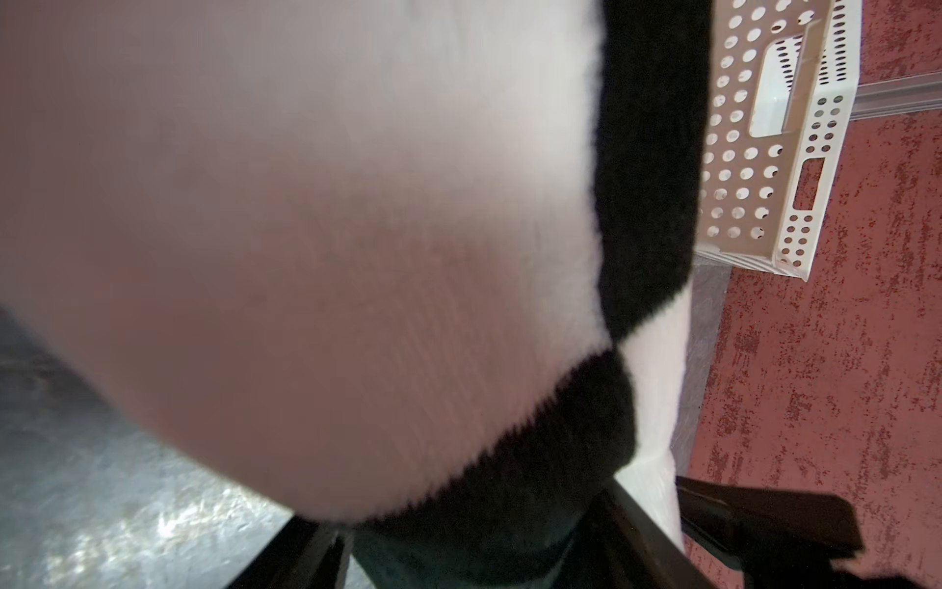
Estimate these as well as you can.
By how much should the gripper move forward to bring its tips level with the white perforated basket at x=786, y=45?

24.6 centimeters

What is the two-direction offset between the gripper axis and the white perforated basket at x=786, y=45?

right 24.8 centimeters, up 13.2 centimeters

